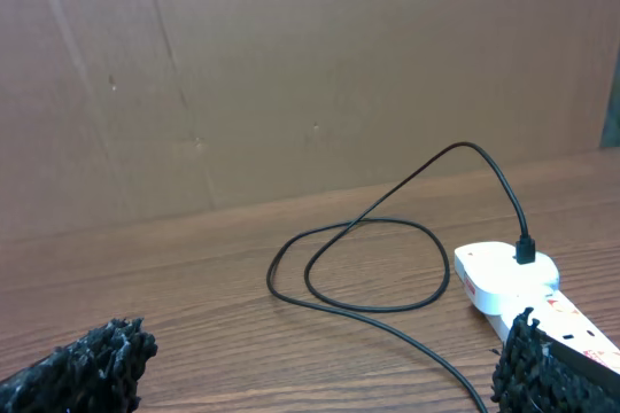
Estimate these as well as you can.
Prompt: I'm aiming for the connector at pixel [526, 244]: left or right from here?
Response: right

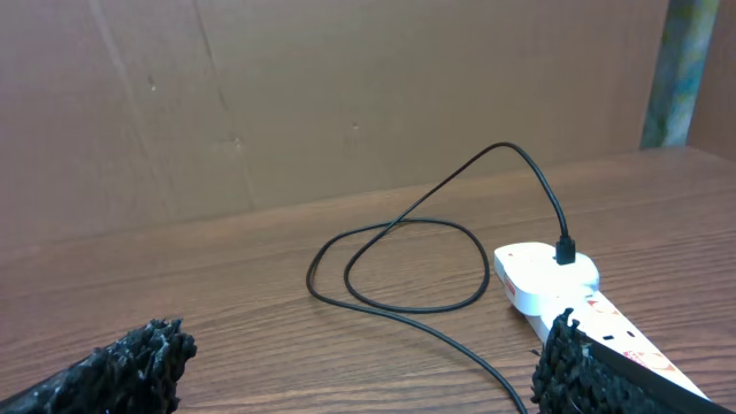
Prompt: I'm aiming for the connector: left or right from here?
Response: right

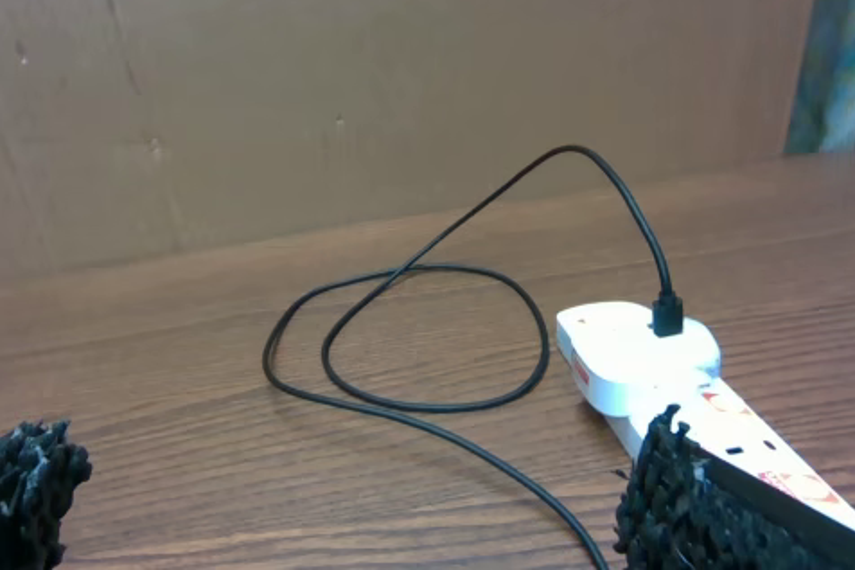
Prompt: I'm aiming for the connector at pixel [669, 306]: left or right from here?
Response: right

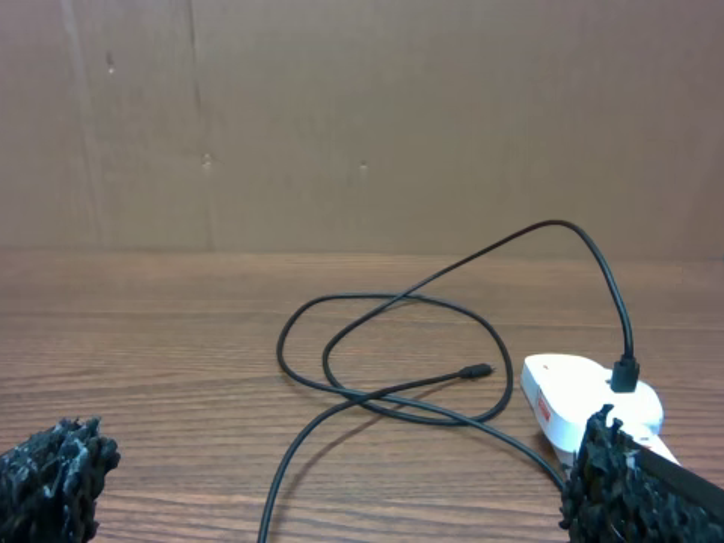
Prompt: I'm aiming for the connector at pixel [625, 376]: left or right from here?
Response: right

